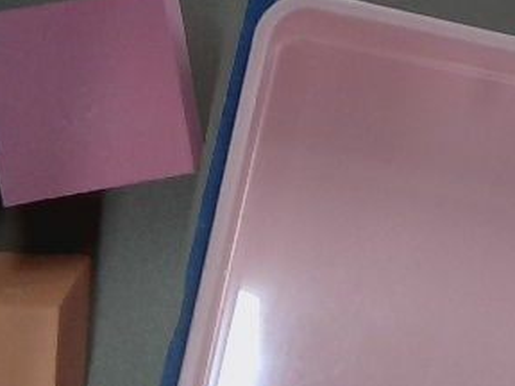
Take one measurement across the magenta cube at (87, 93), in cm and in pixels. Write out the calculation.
True span ~ 5.6 cm
Endpoints: (72, 1), (103, 187)
Span in the image = sqrt((103 - 72)**2 + (187 - 1)**2) = 189 px
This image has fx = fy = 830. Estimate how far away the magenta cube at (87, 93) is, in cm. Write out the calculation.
Distance from the camera = focal length * true span / span in the image = 830 * 5.6 / 189 = 24.6 cm
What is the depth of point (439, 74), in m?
0.316
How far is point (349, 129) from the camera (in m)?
0.316
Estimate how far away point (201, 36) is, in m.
0.308
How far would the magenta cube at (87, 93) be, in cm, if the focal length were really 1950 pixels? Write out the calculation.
Distance from the camera = focal length * true span / span in the image = 1950 * 5.6 / 189 = 57.8 cm
